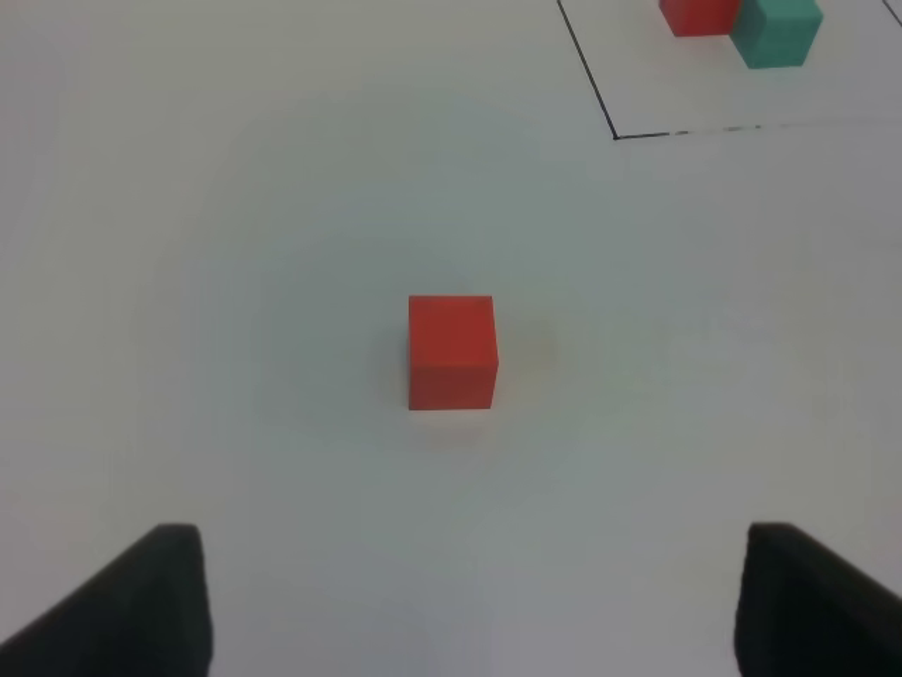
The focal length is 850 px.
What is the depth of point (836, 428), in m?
0.38
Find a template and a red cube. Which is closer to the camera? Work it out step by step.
Template: at (691, 92), depth ≈ 51.5 cm
Red cube: at (451, 351), depth ≈ 35.6 cm
Comparison: 35.6 < 51.5
Closer: red cube
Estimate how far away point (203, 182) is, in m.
0.46
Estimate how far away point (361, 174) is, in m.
0.47
